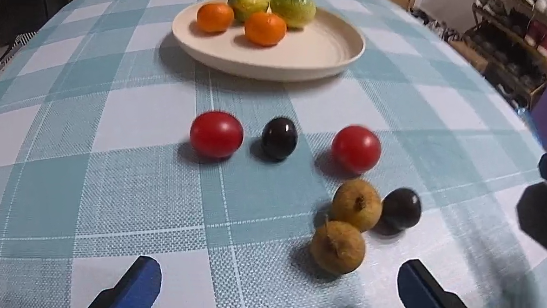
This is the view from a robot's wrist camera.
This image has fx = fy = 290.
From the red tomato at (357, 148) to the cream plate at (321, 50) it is 190 mm.
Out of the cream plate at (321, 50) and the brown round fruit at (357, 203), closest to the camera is the brown round fruit.
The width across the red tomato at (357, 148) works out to 34 mm.
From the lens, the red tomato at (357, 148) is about 189 mm away.
